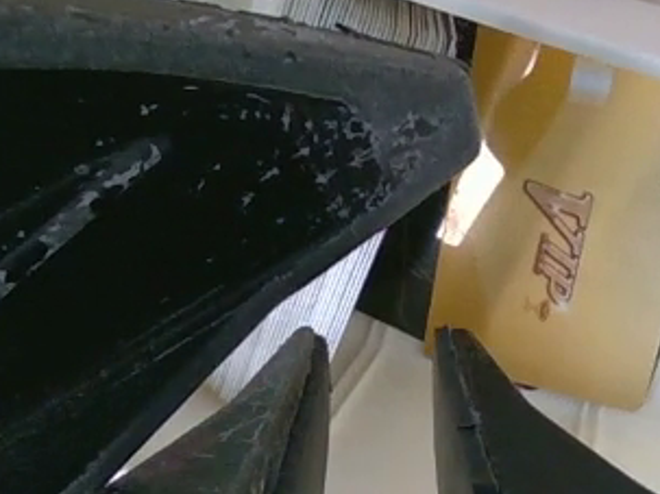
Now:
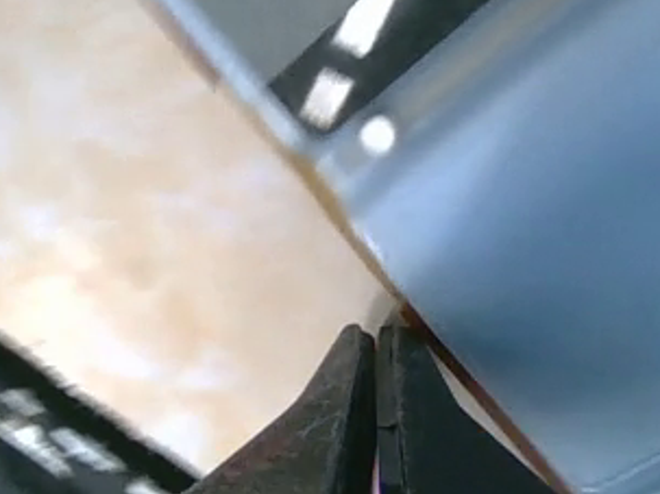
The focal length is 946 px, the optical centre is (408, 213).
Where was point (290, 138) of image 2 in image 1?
out of view
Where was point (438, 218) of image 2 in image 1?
out of view
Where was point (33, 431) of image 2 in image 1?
out of view
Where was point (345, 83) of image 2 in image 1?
out of view
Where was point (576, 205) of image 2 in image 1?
out of view
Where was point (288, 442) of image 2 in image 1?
on the gripper
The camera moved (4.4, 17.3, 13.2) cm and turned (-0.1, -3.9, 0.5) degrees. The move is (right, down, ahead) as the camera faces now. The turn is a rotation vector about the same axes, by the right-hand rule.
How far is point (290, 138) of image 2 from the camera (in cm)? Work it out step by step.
Match in image 1: out of view, so can't triangulate
Depth ≈ 14.0 cm
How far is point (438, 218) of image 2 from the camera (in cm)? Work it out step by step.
Match in image 1: out of view, so can't triangulate
Depth ≈ 13.8 cm
